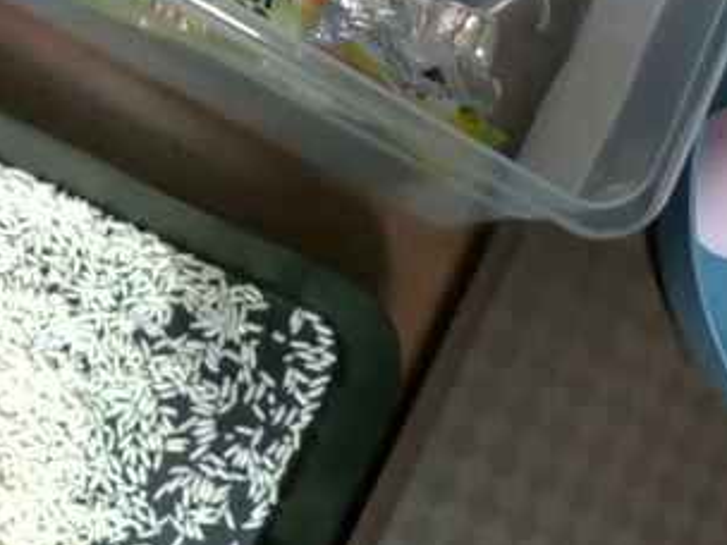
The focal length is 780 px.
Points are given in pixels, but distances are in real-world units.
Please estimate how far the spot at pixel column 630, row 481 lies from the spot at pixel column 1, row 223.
22.8 cm
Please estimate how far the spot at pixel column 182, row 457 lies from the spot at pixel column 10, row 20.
13.8 cm
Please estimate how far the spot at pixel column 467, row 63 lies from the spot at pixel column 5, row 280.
15.4 cm
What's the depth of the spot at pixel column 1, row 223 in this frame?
23.7 cm
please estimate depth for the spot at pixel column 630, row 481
28.1 cm
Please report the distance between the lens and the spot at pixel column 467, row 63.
25.6 cm
